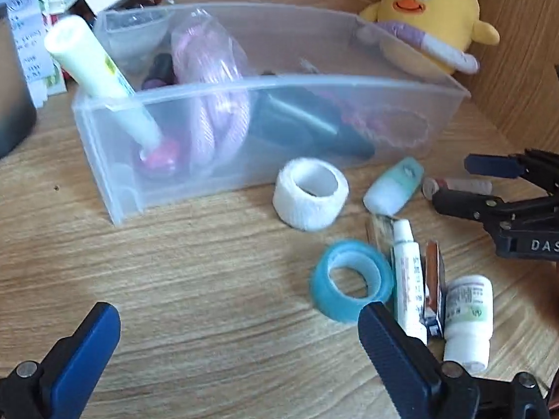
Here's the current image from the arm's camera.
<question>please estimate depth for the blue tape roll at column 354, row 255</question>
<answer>approximately 14.5 cm</answer>
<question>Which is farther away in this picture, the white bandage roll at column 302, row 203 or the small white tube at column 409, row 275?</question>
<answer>the white bandage roll</answer>
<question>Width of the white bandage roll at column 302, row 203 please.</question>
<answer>approximately 3.9 cm</answer>
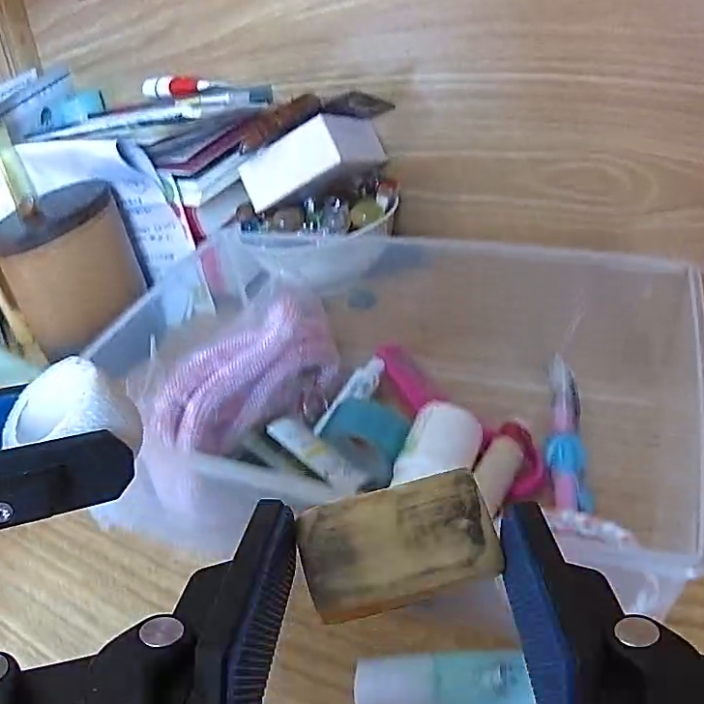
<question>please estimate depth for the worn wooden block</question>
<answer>approximately 11.6 cm</answer>
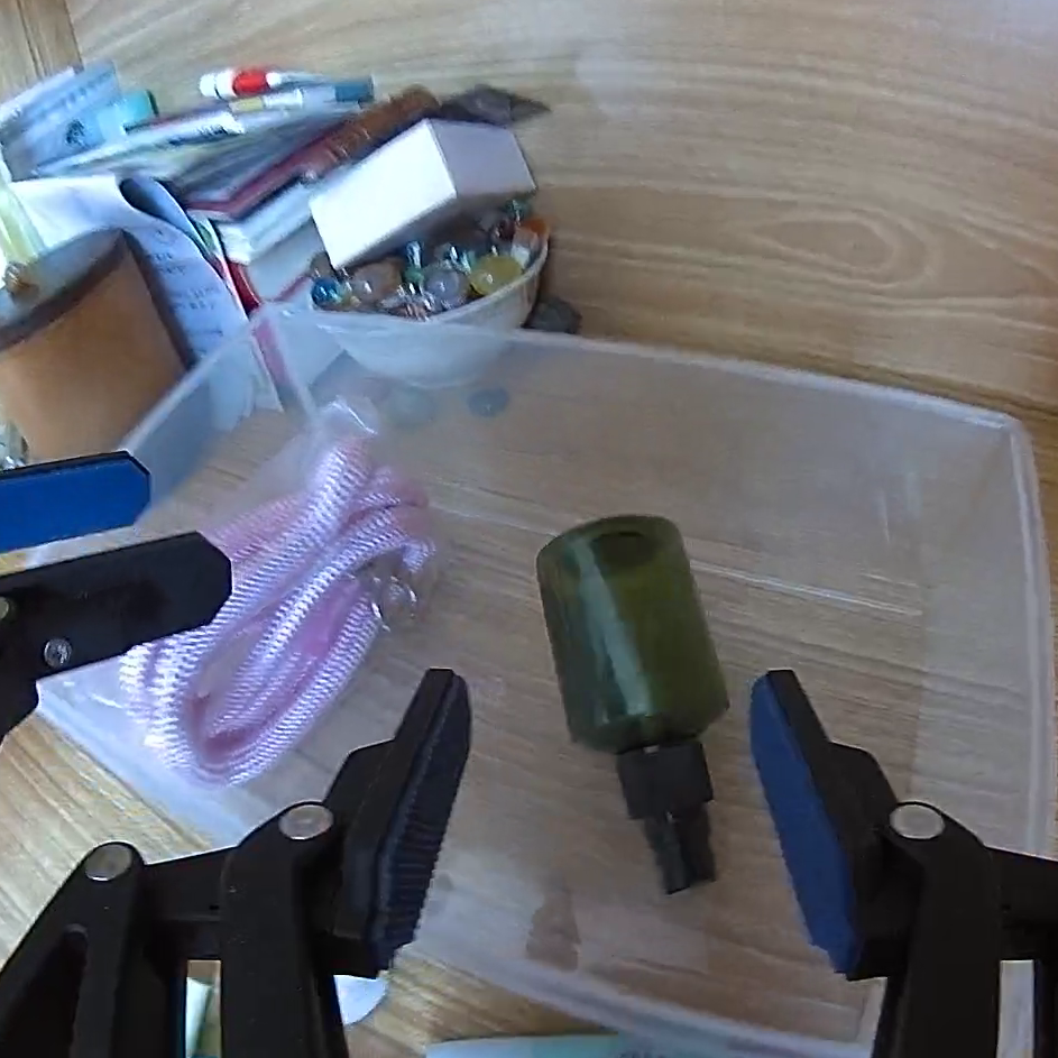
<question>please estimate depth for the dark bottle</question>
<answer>approximately 16.1 cm</answer>
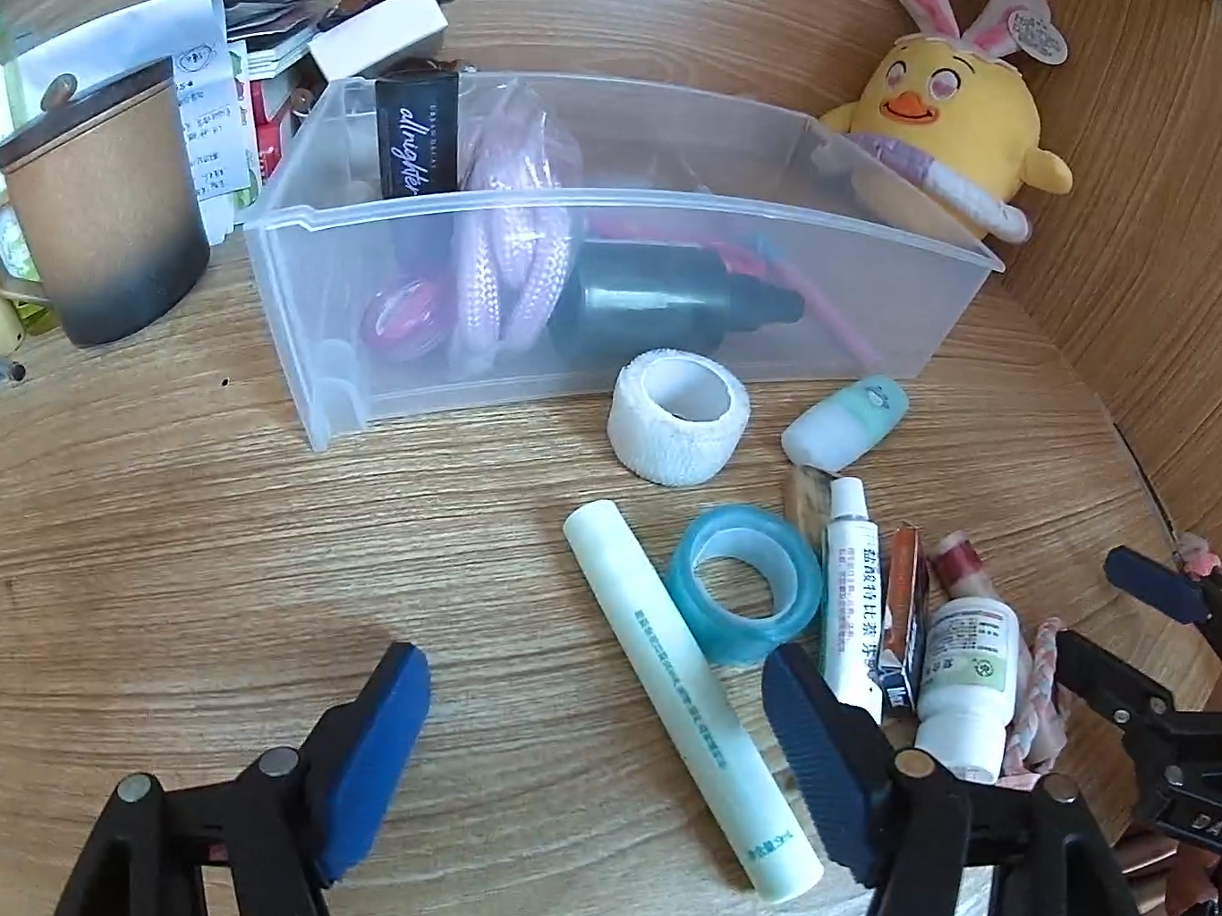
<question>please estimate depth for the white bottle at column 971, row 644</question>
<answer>approximately 11.7 cm</answer>
